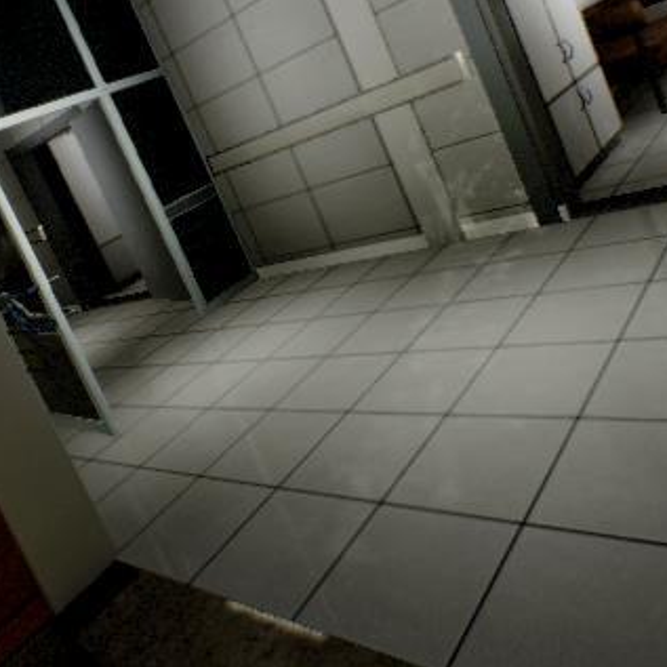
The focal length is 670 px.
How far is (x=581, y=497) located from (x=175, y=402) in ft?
8.28

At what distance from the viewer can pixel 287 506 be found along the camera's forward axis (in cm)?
262

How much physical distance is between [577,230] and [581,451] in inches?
80.9

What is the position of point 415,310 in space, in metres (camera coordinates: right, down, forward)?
(0.44, -0.16, 3.86)

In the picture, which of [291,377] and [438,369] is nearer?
[438,369]

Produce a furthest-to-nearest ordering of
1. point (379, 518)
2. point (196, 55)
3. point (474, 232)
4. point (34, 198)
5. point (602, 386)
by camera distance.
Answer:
point (34, 198)
point (196, 55)
point (474, 232)
point (602, 386)
point (379, 518)

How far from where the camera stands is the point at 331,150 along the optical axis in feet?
16.0

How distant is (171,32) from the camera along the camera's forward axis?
5133 mm

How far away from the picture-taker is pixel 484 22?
3782 millimetres

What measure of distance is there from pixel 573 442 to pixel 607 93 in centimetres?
382

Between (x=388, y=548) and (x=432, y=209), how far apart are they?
2901 millimetres

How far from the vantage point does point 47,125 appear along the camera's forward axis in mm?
6757

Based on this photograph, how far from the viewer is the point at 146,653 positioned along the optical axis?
7.25 feet

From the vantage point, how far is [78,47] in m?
4.77

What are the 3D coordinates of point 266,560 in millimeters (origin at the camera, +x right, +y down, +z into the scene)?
(-237, 716, 2387)

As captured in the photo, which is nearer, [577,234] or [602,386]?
[602,386]

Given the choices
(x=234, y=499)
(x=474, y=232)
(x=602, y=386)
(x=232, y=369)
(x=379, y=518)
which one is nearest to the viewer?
(x=379, y=518)

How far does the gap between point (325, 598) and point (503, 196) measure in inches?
117

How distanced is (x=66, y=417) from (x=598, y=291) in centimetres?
321

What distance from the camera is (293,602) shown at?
7.10 feet

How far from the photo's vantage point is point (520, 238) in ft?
13.9

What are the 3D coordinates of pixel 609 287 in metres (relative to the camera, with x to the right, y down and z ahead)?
(1.21, -0.24, 3.19)

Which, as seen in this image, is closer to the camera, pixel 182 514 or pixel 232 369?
pixel 182 514
